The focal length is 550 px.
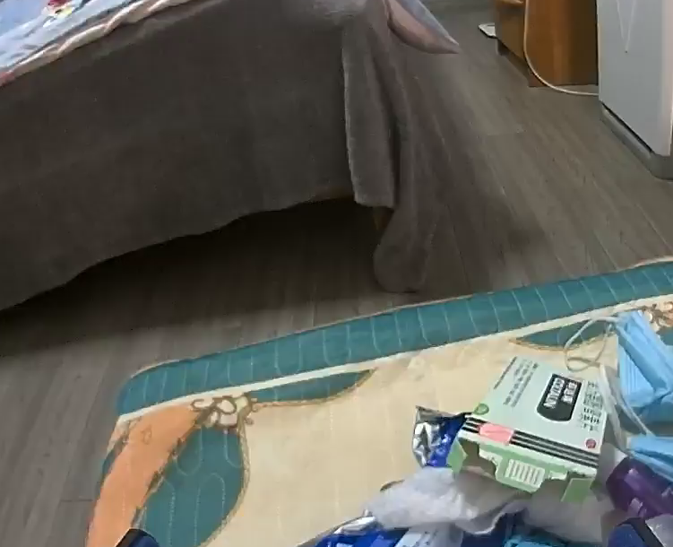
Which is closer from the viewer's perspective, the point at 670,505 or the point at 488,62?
the point at 670,505

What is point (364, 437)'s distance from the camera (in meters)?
0.349

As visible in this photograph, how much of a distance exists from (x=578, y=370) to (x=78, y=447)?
0.683 meters

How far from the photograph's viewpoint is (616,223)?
2.905ft

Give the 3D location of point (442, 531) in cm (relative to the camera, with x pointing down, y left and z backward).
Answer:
(12.2, -5.0, -24.0)

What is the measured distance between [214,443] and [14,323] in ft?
2.971

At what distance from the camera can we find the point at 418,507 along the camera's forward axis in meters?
0.238

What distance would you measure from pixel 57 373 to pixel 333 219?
0.581m

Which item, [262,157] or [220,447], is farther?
[262,157]

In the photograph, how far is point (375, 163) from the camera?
0.740 meters

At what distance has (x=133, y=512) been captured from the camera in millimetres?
330

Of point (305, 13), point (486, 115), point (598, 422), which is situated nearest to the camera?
point (598, 422)

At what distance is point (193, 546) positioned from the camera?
1.003ft

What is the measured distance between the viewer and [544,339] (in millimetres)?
374

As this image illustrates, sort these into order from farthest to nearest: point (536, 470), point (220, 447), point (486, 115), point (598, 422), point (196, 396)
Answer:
point (486, 115), point (196, 396), point (220, 447), point (598, 422), point (536, 470)

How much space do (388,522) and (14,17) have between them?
2.318 metres

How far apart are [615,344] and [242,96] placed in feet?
1.927

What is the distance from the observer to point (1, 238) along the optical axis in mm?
873

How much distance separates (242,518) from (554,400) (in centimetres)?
20.3

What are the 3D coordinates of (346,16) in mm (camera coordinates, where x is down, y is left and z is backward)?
(-337, -6, -665)

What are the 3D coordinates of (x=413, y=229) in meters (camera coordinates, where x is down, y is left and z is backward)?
(-0.068, -0.114, -0.823)

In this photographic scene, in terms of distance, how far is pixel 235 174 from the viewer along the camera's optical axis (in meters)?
0.795

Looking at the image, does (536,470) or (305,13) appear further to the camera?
(305,13)
